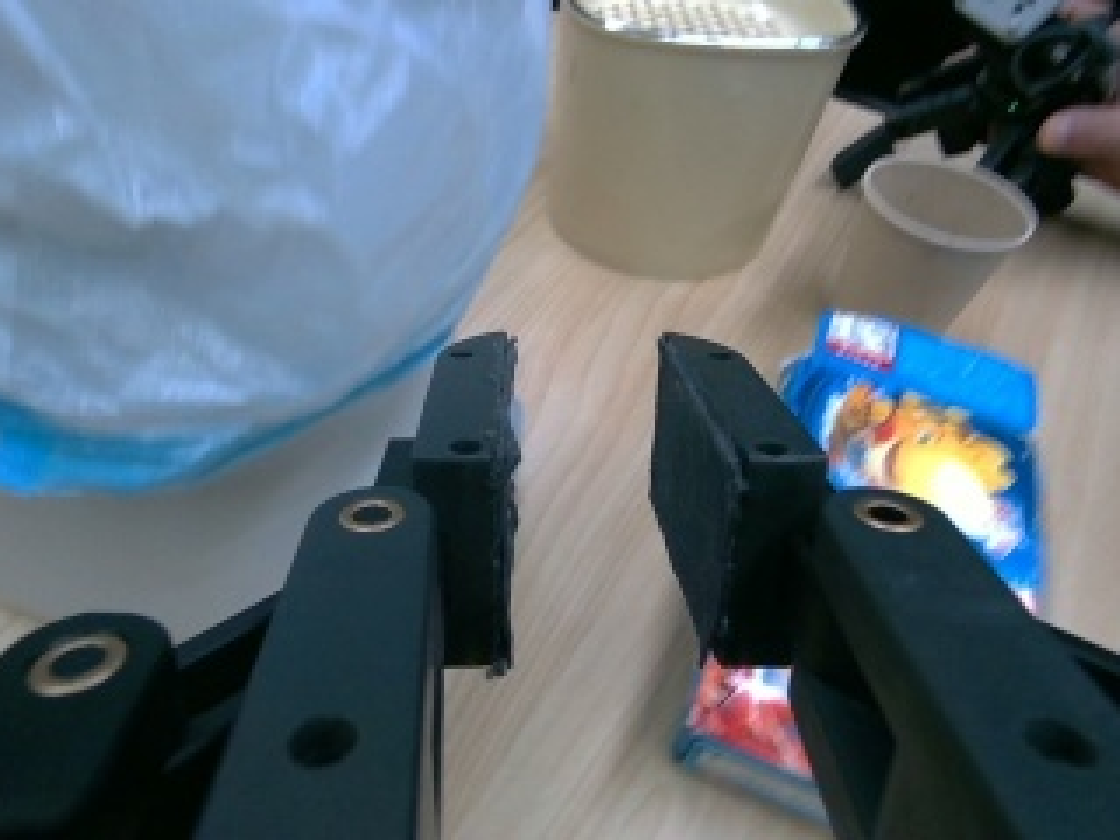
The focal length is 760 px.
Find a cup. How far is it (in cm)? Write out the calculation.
Pixel: (894, 260)
Opposite edges: (852, 223), (1001, 260)
Size in the image = √((1001 − 852)² + (260 − 223)²) = 154 px
Actual size ≈ 6.5 cm
Depth = focal length × actual size ÷ size in the image = 760 × 6.5 ÷ 154 = 32.1 cm
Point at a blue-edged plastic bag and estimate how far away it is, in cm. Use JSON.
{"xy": [152, 204], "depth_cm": 11.5}
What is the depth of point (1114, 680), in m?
0.067
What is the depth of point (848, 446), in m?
0.268
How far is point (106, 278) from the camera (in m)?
0.124
